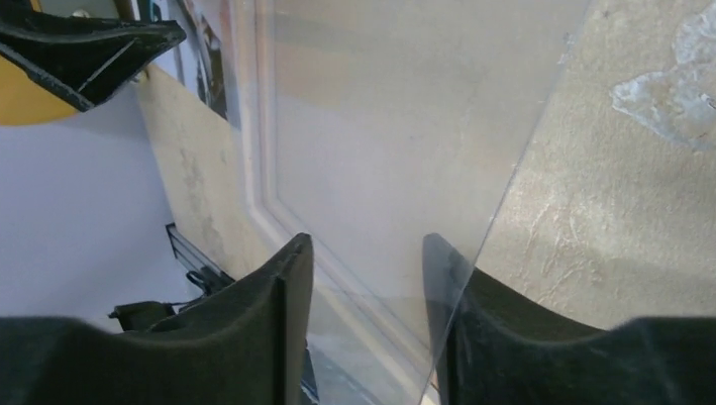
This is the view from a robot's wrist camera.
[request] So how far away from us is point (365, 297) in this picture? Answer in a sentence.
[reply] It's roughly 32.0cm from the lens.
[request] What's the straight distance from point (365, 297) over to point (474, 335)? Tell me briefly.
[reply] Estimated: 25.4cm.
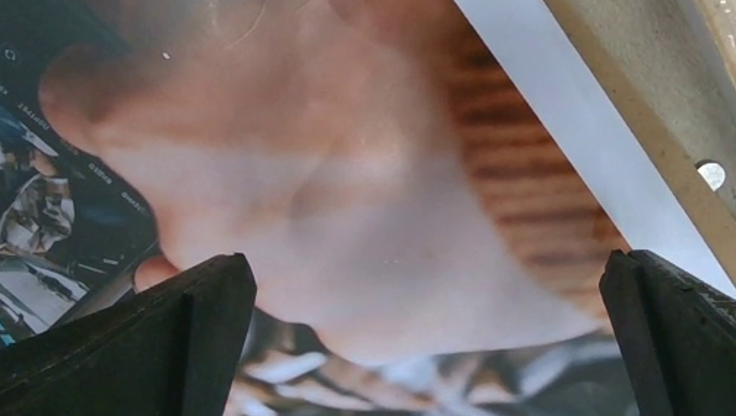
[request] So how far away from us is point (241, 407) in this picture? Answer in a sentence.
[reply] It's roughly 20.7cm from the lens.
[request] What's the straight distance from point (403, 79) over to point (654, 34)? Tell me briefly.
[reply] Estimated: 5.8cm.
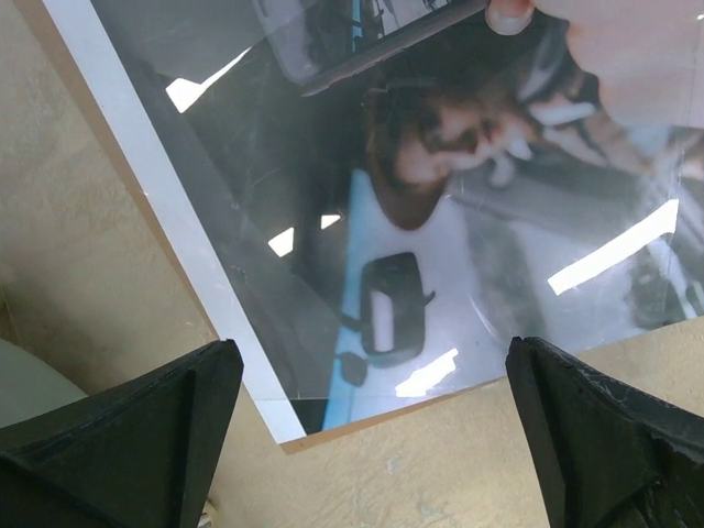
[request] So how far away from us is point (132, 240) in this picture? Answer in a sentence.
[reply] It's roughly 22.2cm from the lens.
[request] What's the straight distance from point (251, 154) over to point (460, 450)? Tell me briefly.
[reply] Estimated: 17.8cm.
